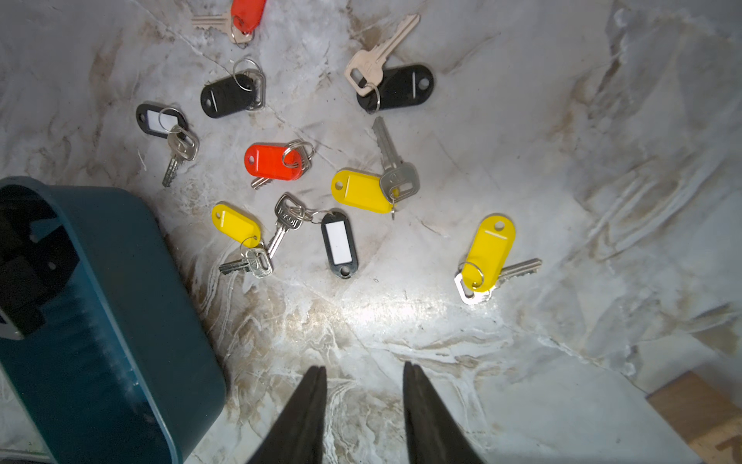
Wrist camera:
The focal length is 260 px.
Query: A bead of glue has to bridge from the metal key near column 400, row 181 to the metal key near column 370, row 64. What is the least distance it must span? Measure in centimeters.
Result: 1.4 cm
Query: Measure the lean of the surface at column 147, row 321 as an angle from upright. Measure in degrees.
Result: 12°
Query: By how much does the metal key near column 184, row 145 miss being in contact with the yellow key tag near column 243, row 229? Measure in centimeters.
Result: 3.9 cm
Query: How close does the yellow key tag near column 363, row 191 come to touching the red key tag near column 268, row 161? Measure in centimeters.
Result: 2.3 cm
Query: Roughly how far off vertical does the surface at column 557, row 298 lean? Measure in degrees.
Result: 90°
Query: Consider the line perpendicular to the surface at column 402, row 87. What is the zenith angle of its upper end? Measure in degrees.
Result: 4°
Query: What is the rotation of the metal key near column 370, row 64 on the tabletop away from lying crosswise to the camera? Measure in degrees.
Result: 39°
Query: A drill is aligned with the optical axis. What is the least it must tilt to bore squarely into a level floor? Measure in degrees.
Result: 18°
